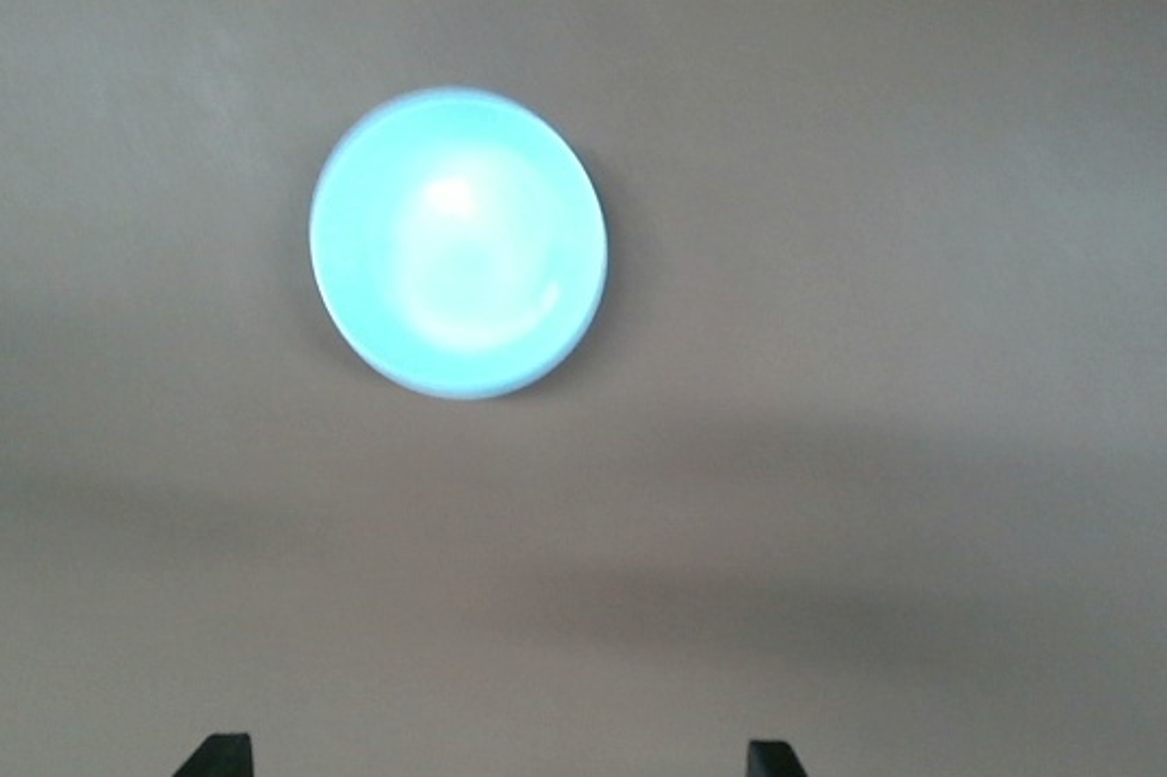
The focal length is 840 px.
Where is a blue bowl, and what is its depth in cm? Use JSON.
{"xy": [458, 244], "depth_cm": 37.7}
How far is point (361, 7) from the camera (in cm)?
36.2
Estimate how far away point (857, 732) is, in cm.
44.0
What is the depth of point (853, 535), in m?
0.416
